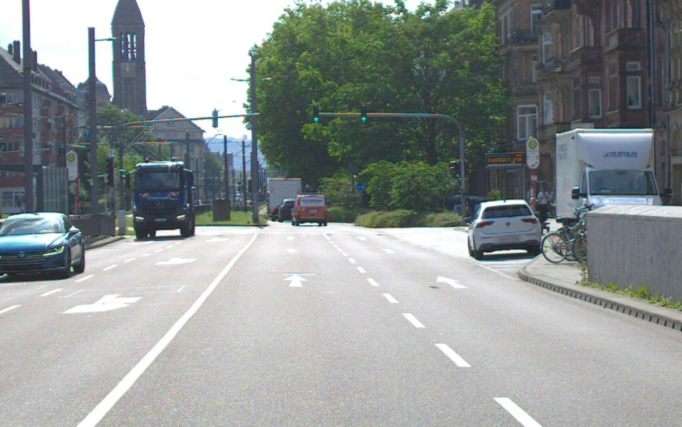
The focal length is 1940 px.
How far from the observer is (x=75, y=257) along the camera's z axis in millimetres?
43665

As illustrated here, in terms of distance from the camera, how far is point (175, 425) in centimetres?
1358

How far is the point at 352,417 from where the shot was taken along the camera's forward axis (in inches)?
557

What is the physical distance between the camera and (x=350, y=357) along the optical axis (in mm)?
19943

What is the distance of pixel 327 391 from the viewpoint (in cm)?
1617

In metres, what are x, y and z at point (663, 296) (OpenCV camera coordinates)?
(4.75, 1.21, 28.50)

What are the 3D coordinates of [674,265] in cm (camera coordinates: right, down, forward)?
(477, 74, 2766)

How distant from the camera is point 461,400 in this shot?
15.5 m

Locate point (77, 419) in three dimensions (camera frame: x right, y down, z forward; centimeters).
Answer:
(-192, 149, 1410)

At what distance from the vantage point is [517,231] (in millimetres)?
49781

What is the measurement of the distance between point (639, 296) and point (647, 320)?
3369mm

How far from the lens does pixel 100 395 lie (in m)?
15.9

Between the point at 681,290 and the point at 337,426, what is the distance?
14.2m

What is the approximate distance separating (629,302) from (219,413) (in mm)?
15474

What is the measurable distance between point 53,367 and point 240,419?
5565 mm

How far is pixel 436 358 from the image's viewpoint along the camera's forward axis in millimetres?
19921
